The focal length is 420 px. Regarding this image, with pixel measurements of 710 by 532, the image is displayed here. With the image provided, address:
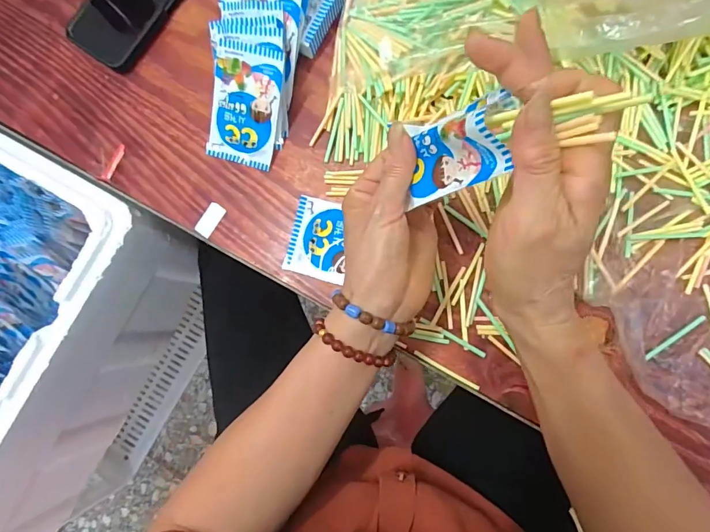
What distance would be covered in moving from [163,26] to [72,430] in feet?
1.49

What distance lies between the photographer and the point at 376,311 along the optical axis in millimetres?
274

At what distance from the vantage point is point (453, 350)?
367 mm

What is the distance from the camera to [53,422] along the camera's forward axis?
444 mm

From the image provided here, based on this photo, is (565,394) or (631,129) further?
(631,129)

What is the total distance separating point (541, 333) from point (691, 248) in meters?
0.22

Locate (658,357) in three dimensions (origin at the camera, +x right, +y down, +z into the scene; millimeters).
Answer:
(249, 75, 348)

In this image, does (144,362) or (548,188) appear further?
(144,362)

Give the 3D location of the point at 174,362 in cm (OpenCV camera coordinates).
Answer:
(-43.2, 23.1, 101.6)

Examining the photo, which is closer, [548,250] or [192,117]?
[548,250]

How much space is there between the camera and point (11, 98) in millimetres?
443

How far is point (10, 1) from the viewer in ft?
1.51

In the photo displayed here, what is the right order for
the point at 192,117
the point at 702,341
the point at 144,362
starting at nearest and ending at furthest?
the point at 702,341
the point at 192,117
the point at 144,362

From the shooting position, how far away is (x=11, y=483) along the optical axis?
1.395 feet

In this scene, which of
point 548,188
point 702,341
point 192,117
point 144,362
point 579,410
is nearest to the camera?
point 548,188

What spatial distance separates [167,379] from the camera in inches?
40.24

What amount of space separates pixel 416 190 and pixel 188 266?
1.198 feet

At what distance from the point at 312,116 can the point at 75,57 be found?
26.9cm

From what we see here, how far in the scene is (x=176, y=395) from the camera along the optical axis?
102.3 cm

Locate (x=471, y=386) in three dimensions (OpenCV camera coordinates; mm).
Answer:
(99, 102, 358)

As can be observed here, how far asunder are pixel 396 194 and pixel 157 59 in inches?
12.72

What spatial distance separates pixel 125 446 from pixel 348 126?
3.220ft

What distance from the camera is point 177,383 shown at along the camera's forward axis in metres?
1.02
